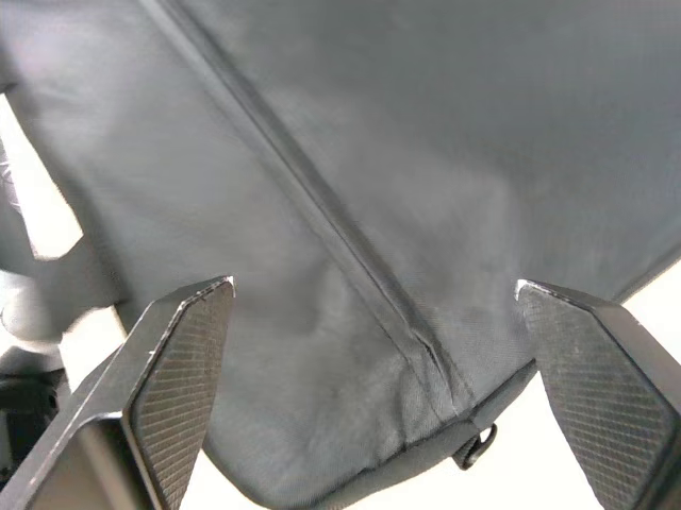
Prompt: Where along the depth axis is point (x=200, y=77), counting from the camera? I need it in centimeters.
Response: 21.7 cm

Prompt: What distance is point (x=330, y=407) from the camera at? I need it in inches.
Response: 6.4 in

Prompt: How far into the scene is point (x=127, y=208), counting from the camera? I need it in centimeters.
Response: 23.1 cm

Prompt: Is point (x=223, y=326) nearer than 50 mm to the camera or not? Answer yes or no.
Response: no

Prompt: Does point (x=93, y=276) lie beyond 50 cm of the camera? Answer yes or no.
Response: no

